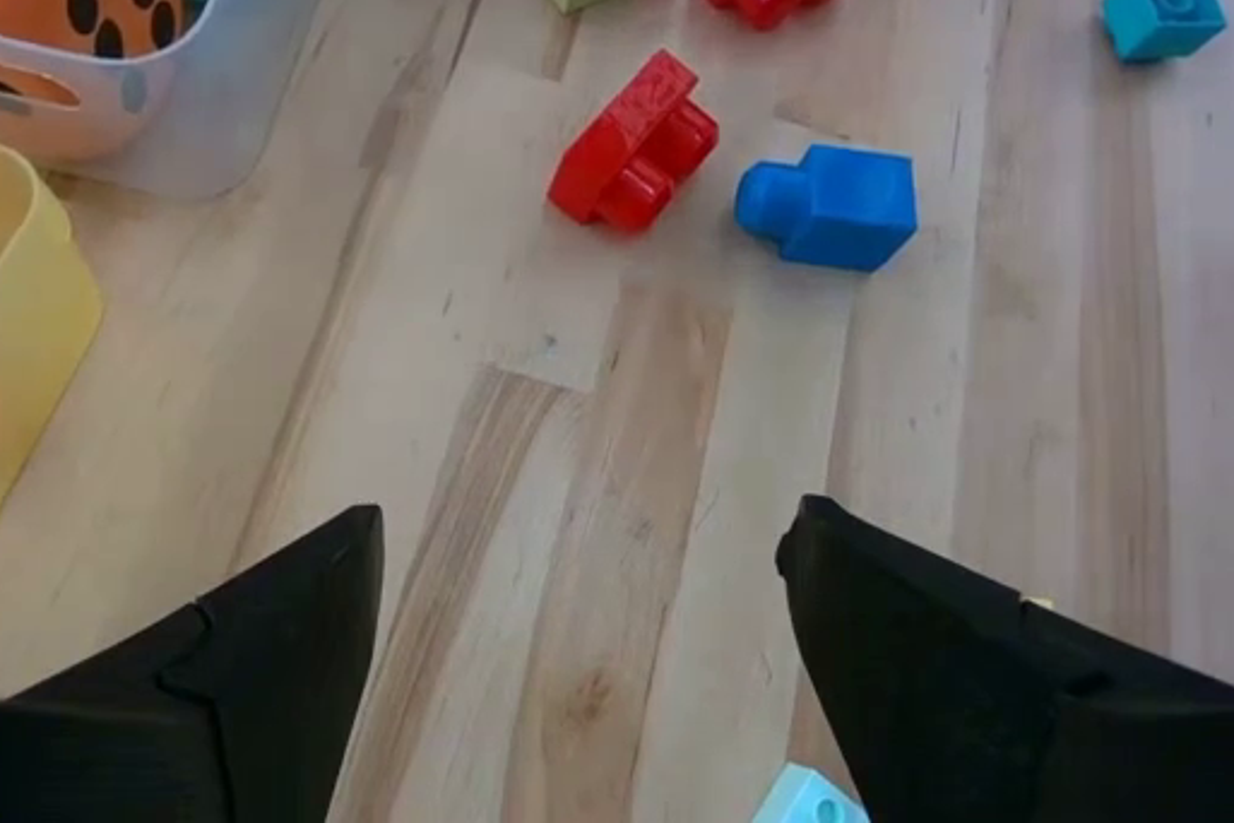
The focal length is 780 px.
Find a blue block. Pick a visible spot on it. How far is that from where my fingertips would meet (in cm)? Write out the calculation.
Where the fingertips would meet: pixel (581, 533), depth ~ 11.0 cm
Blue block: pixel (831, 205), depth ~ 27.2 cm
Ahead = object depth - fingertip depth = 27.2 - 11.0 = 16.2 cm
Right of the fingertips ~ 10.3 cm
Down from the fingertips ~ -8.6 cm
Total distance = sqrt(ahead**2 + right**2 + down**2) = sqrt(16.2**2 + 10.3**2 + (-8.6)**2) = 21.0 cm
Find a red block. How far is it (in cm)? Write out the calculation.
Location: (643, 145)
Edge pixels: (577, 221), (687, 99)
Apparent span = sqrt((687 - 577)**2 + (221 - 99)**2) = 164 px
True span ~ 6.0 cm
Distance from the camera = focal length * true span / apparent span = 780 * 6.0 / 164 = 28.5 cm
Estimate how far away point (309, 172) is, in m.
0.299
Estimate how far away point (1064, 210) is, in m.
0.316
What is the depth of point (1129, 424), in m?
0.287
